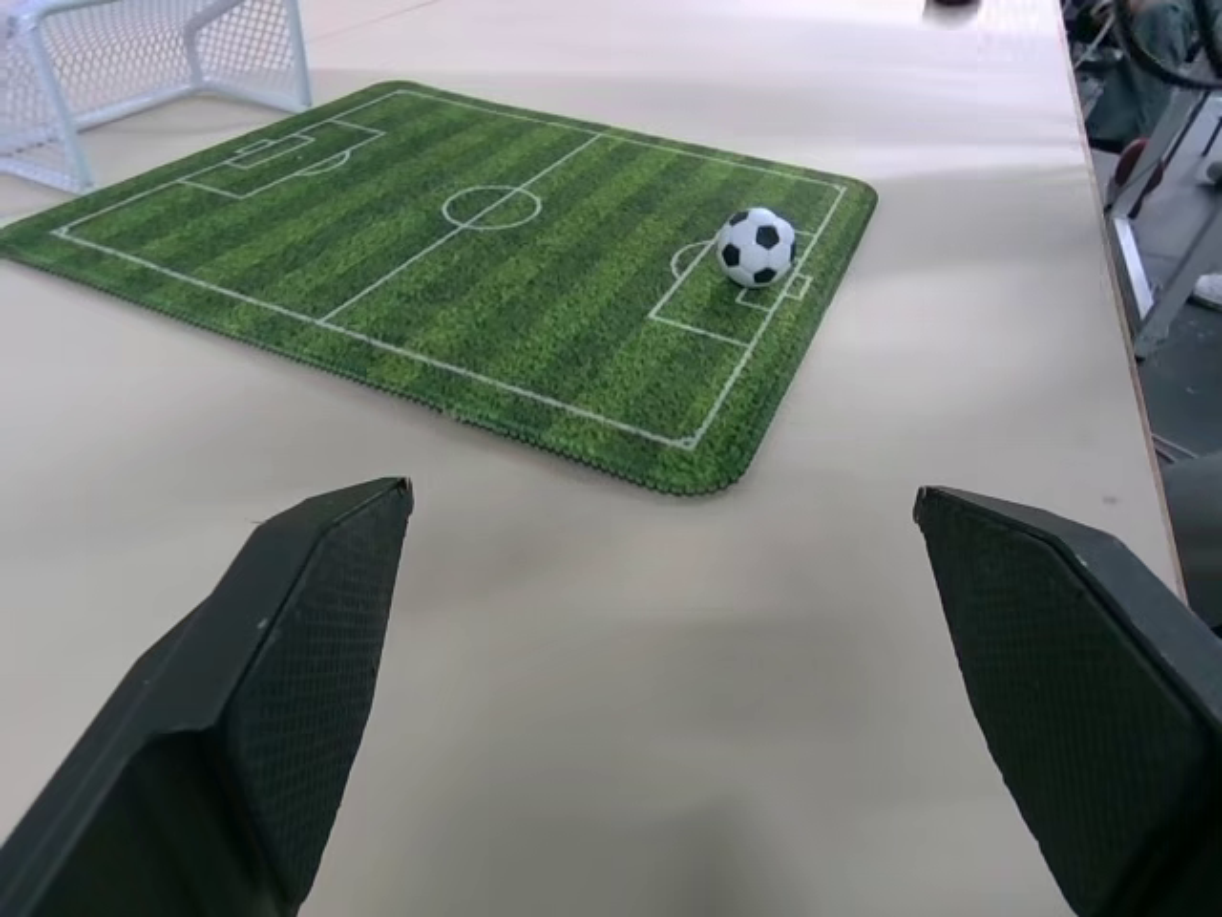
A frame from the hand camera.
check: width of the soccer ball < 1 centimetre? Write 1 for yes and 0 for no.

0

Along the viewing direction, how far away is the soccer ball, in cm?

21 centimetres

